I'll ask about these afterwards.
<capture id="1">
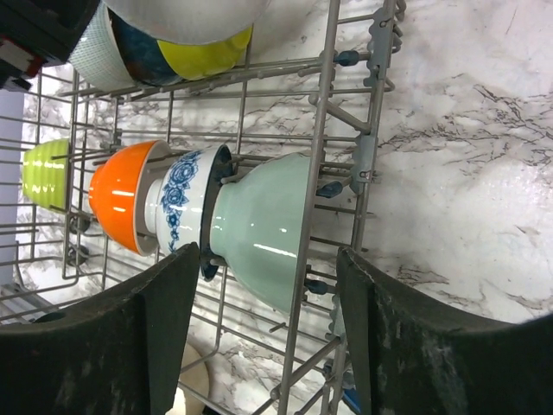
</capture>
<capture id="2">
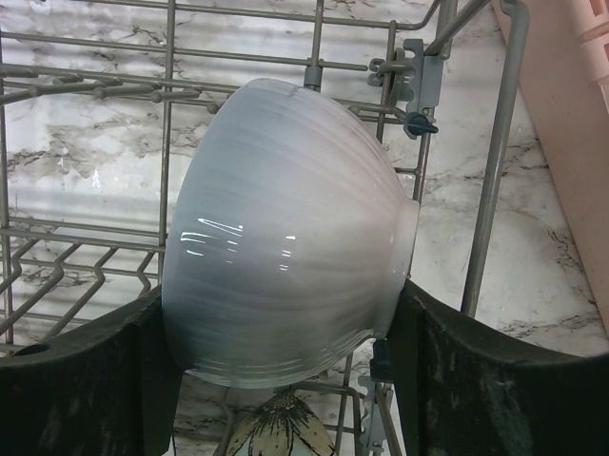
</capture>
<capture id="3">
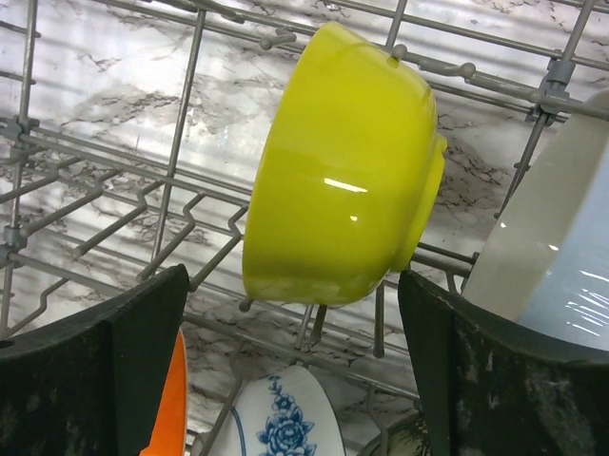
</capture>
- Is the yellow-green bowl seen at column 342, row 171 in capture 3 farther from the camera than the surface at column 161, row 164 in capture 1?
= No.
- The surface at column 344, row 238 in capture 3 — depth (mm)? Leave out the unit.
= 116
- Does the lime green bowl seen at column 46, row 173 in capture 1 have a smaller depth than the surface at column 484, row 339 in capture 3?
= No.
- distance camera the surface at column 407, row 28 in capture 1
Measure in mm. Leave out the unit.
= 288
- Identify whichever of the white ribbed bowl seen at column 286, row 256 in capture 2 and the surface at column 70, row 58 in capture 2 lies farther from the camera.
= surface at column 70, row 58 in capture 2
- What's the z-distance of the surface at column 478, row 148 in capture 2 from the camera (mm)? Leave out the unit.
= 265
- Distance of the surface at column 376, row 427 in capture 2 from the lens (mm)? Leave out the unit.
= 207
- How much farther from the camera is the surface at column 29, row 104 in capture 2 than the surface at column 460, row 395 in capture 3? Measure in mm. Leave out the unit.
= 184
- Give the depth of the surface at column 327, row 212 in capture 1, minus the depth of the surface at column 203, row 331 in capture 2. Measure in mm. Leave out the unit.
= 223
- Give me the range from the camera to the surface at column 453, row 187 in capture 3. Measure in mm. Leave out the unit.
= 246
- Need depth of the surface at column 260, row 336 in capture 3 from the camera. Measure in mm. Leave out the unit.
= 286
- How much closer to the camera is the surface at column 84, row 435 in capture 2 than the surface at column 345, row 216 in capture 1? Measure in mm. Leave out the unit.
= 246
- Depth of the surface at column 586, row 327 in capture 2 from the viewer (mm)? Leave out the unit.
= 282
